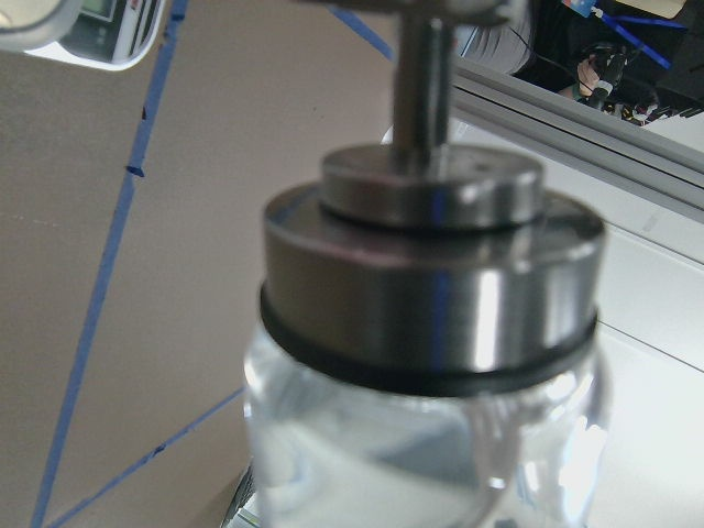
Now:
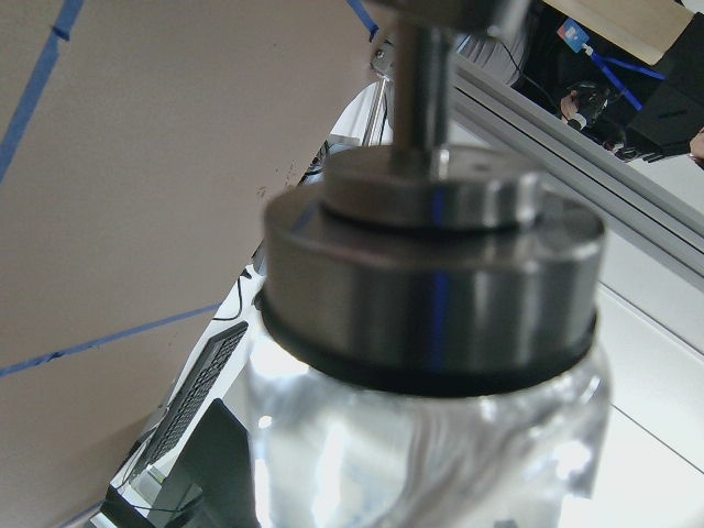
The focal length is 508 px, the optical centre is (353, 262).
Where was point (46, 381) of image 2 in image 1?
[153, 474]
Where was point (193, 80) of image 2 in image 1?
[248, 167]
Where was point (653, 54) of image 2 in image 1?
[670, 7]
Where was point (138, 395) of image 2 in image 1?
[230, 458]
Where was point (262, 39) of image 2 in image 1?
[303, 107]
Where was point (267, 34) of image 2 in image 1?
[308, 102]
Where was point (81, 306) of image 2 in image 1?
[176, 399]
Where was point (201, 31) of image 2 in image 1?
[251, 121]
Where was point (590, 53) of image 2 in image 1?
[600, 15]
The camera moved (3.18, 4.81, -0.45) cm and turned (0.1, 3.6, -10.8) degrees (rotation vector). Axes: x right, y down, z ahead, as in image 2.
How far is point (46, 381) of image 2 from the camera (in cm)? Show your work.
In image 1: (153, 474)
Lens distortion: small
With the camera's turn undone = (153, 474) rotated by (-0.1, -3.6, 10.8) degrees = (77, 436)
Parallax in y = 436 - 381 = 55 px
Pixels from centre = 436 - 262 = 174 px
Depth = (focal length * move down - pixels from centre * move ahead) / parallax = (508 * 4.81 - 174 * (-0.45)) / 55 = (2443.48 - (-78.3)) / 55 = 2521.78 / 55 = 45.9 cm
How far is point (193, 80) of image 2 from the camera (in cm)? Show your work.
In image 1: (248, 167)
Lens distortion: small
With the camera's turn undone = (248, 167) rotated by (-0.1, -3.6, 10.8) degrees = (234, 145)
Parallax in y = 145 - 80 = 65 px
Pixels from centre = 145 - 262 = -117 px
Depth = (focal length * move down - pixels from centre * move ahead) / parallax = (508 * 4.81 - (-117) * (-0.45)) / 65 = (2443.48 - 52.65) / 65 = 2390.83 / 65 = 36.8 cm
